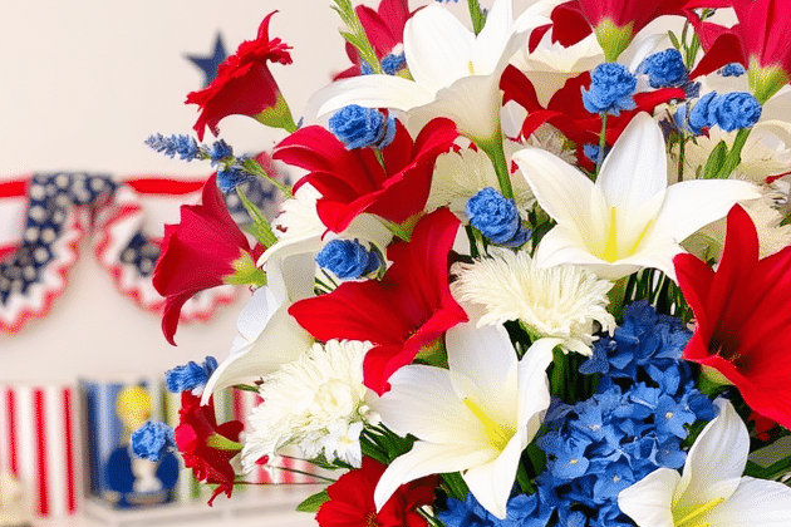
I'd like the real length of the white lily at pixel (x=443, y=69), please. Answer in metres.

Roughly 0.14 m.

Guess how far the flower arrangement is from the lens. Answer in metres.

Roughly 1.18 m.

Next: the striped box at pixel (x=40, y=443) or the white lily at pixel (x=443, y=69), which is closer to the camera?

The white lily.

